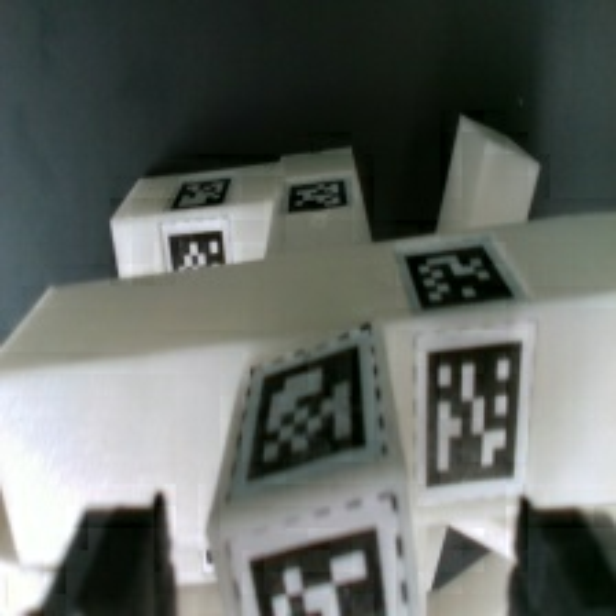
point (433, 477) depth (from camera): 9.8 cm.
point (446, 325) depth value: 9.0 cm.
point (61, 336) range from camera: 9.9 cm.
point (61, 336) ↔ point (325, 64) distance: 11.3 cm.
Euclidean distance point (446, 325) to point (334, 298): 2.5 cm.
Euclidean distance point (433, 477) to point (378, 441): 3.8 cm.
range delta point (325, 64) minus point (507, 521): 7.1 cm.
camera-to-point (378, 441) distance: 6.5 cm.
